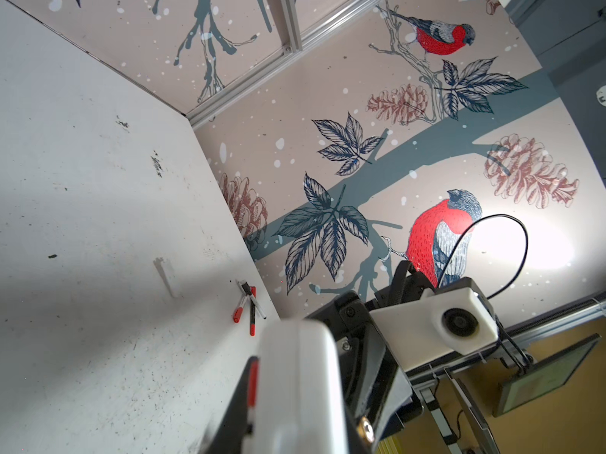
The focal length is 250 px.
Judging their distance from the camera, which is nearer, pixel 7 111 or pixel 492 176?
pixel 7 111

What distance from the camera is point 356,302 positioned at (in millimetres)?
226

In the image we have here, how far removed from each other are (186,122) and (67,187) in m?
0.538

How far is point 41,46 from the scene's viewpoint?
1.176ft

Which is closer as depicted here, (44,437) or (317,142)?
(44,437)

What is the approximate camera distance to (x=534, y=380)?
69.7 centimetres

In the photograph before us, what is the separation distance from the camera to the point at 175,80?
68.5cm

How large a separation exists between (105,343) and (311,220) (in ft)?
2.046

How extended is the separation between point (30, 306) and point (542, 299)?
1057 mm

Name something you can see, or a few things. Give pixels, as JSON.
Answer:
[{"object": "remote control", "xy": [300, 385]}]

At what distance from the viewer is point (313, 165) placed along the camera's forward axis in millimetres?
816

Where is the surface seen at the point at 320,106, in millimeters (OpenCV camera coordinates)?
(51, -355, 805)

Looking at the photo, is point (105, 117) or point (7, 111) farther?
point (105, 117)

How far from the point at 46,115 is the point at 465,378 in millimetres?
1107

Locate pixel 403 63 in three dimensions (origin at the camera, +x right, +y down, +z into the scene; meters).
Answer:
(0.294, -0.452, 0.768)

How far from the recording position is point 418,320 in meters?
0.211

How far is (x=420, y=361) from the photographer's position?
0.711 ft

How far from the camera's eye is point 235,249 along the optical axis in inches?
27.76
